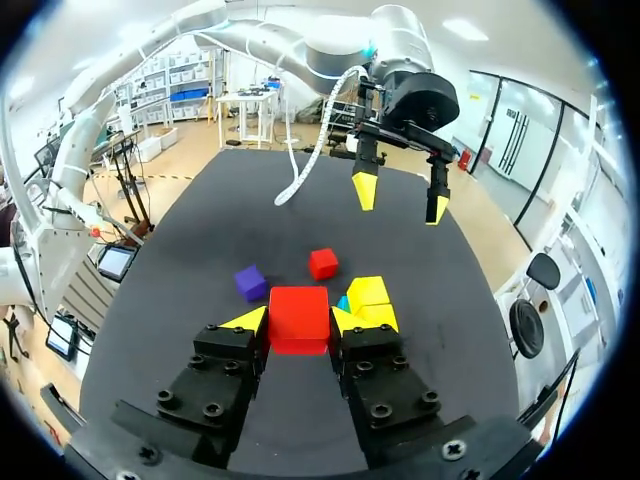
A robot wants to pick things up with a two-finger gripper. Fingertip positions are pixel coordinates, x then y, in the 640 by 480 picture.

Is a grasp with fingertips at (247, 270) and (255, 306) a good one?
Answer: Yes

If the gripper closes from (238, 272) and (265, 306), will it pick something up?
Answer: Yes

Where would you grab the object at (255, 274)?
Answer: [[234, 297], [267, 278]]

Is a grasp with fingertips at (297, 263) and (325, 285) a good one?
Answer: No

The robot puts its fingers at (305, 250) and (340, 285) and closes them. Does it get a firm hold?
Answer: Yes

